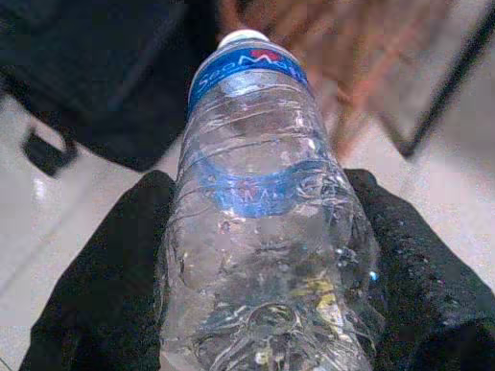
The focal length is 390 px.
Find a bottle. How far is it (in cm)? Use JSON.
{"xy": [267, 272], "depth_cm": 6.5}
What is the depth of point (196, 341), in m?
0.066
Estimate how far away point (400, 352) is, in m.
0.060
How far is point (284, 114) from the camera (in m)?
0.097
